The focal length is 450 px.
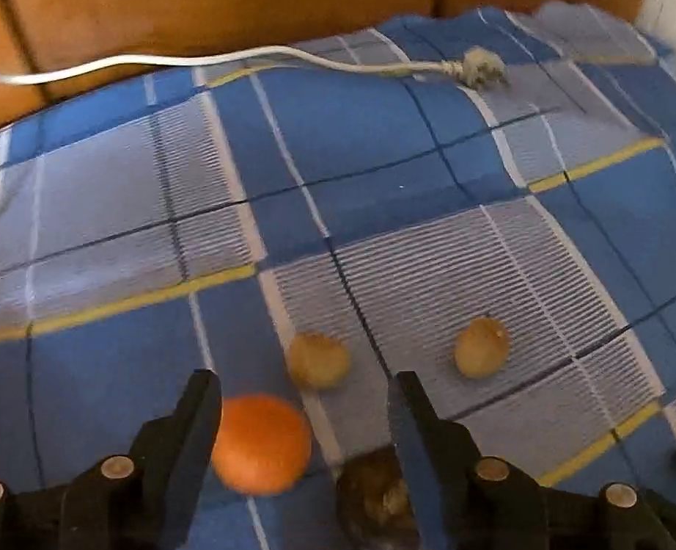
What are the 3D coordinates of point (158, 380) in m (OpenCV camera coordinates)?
(-0.084, 0.050, 0.196)

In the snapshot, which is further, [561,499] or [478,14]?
[478,14]

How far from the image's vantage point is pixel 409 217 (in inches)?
10.03

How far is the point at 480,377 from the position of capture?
19.7cm

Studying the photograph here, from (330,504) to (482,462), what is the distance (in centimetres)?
11.7

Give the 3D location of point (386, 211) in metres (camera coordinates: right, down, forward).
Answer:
(0.028, -0.036, 0.257)

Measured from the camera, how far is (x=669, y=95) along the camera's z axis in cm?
36.3

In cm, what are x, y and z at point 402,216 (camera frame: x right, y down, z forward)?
(3.7, -3.3, 25.5)

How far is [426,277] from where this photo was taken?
9.26 inches

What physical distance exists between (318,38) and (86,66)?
21.6 centimetres

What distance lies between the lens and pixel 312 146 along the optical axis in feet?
0.92

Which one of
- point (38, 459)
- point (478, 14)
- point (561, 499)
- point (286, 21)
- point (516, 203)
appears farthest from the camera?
point (478, 14)

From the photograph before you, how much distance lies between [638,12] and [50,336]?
80.5cm

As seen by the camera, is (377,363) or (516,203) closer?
(377,363)

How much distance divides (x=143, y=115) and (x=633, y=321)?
353 mm

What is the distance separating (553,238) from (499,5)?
32.7 centimetres

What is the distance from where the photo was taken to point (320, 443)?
0.19m

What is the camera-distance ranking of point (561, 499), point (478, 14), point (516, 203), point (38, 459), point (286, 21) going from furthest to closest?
point (478, 14) → point (286, 21) → point (516, 203) → point (38, 459) → point (561, 499)

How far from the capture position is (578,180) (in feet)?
0.90

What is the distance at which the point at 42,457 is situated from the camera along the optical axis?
0.17 metres

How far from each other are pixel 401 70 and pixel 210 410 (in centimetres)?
30.8

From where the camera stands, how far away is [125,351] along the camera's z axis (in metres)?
0.20
